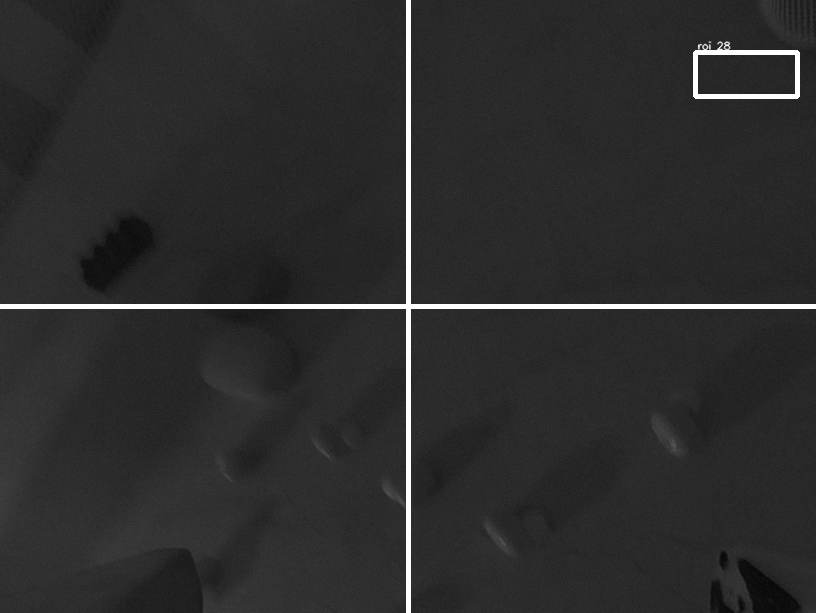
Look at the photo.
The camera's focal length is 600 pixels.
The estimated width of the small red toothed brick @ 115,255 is 3.4 cm.
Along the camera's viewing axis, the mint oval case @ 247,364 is 34.2 cm out.
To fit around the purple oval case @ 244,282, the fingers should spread 5.4 cm.
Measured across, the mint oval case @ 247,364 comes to 4.1 cm.
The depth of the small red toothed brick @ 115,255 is 46.8 cm.
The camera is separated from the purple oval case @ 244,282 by 36.8 cm.
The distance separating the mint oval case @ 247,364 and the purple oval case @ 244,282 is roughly 5.7 cm.
